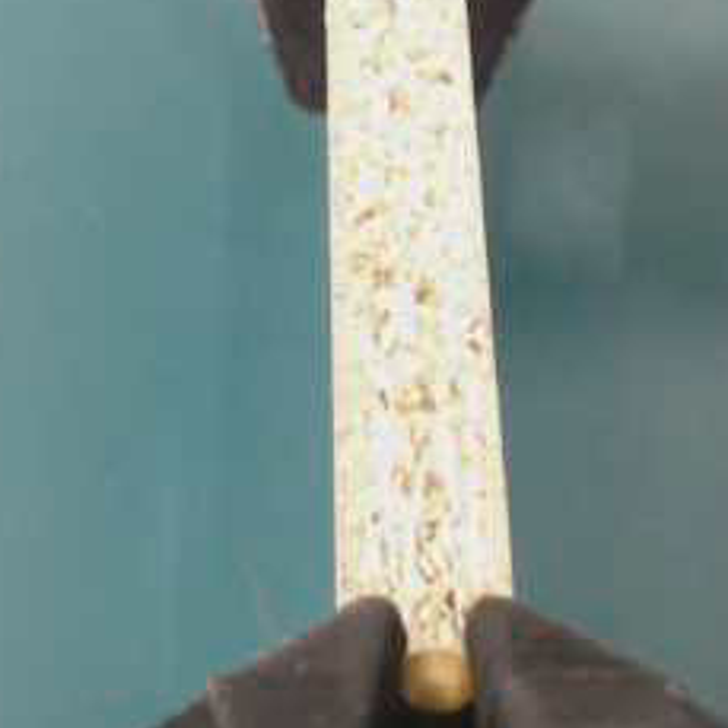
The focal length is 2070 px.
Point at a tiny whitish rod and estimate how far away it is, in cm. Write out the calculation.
Pixel: (392, 316)
Edges: (332, 271), (488, 268)
Apparent size = sqrt((488 - 332)^2 + (271 - 268)^2) = 156 px
True size: about 1.3 cm
Distance = focal length * true size / apparent size = 2070 * 1.3 / 156 = 17.2 cm
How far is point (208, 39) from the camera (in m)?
0.225
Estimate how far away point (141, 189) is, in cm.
21.8
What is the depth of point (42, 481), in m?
0.201
